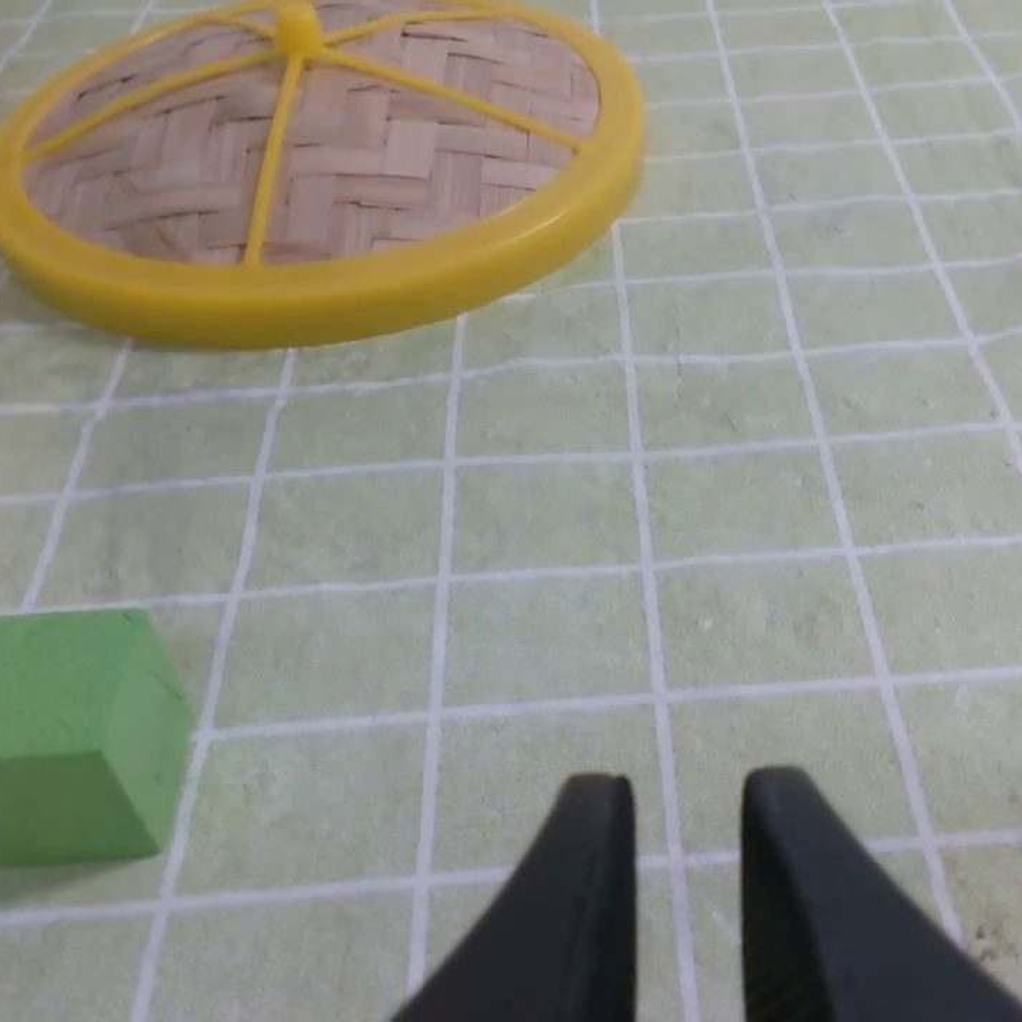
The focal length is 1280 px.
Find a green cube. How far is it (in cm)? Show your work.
Position in the image: (53, 750)
Edge pixels: (48, 613), (62, 864)
Apparent span = sqrt((62 - 48)**2 + (864 - 613)**2) = 251 px
Physical span ~ 4.8 cm
Distance from the camera = focal length * physical span / apparent span = 1280 * 4.8 / 251 = 24.5 cm
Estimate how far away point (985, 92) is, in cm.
48.1
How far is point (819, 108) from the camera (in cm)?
47.6
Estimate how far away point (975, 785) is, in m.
0.255
